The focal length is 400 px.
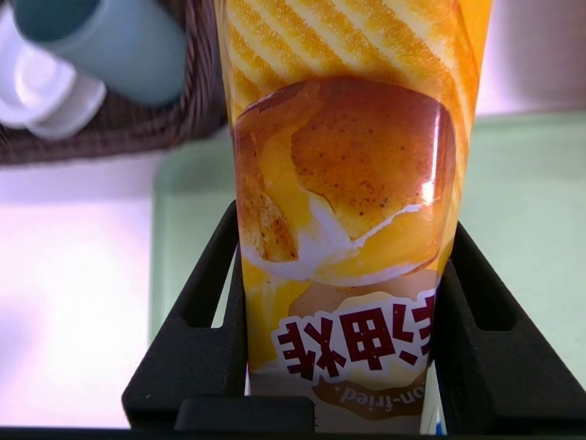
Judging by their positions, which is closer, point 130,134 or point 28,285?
point 130,134

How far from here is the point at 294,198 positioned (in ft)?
0.27

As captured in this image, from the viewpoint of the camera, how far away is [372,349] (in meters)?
0.09

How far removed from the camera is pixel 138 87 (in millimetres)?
282

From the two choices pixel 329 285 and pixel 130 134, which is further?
pixel 130 134

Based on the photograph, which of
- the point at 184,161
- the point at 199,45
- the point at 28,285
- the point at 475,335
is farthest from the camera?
the point at 28,285

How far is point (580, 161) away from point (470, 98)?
226mm

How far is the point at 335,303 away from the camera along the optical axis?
8.8 cm

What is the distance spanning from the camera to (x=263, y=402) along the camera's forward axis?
67 mm

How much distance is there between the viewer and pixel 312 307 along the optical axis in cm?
9.0

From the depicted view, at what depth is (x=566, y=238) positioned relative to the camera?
0.25 meters

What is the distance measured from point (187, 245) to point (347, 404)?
0.817 ft

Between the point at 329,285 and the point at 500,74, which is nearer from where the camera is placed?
the point at 329,285

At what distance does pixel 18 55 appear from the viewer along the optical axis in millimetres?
350

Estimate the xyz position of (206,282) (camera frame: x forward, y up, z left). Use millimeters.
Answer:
(101, -16, 22)

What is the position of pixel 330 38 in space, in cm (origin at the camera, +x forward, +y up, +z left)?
(7.5, 3.5, -0.7)

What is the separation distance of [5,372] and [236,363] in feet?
1.28

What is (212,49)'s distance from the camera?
0.22m

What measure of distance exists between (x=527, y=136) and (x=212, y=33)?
21.1 centimetres

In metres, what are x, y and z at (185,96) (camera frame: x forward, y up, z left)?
(0.221, 0.069, 0.060)

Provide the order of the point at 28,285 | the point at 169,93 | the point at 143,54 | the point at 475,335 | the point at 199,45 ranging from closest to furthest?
the point at 475,335
the point at 199,45
the point at 143,54
the point at 169,93
the point at 28,285

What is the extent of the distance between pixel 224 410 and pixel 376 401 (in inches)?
1.79

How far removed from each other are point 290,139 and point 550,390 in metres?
0.07
